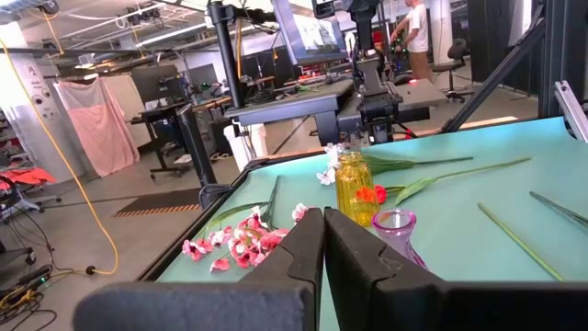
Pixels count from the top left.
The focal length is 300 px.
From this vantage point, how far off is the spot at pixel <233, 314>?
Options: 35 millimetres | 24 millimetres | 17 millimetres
35 millimetres
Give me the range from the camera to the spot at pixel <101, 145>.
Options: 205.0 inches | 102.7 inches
205.0 inches
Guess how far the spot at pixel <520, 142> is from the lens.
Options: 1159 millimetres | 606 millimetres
606 millimetres
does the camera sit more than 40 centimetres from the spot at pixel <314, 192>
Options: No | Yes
Yes
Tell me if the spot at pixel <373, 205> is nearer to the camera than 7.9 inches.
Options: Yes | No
No
